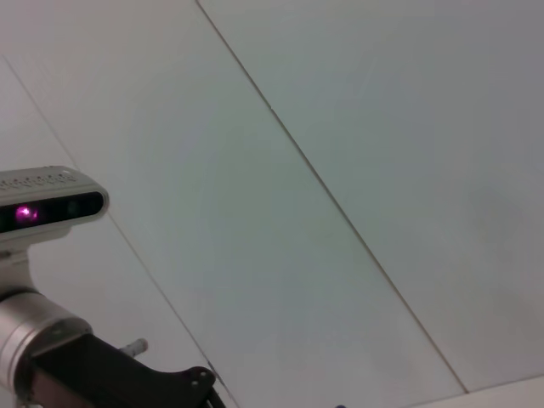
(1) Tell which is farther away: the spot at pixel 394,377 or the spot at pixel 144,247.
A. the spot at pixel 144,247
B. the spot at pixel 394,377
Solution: A
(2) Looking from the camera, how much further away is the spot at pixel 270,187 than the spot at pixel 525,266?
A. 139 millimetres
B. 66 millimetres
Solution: A
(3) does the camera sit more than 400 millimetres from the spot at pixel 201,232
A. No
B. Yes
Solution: B
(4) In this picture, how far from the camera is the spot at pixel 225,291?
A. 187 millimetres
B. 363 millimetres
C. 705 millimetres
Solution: C
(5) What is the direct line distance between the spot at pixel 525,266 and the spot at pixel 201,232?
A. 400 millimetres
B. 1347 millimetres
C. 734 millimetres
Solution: A
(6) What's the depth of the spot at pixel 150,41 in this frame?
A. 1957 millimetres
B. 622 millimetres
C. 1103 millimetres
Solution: B
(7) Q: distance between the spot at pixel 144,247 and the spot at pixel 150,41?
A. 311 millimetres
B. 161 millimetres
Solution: A
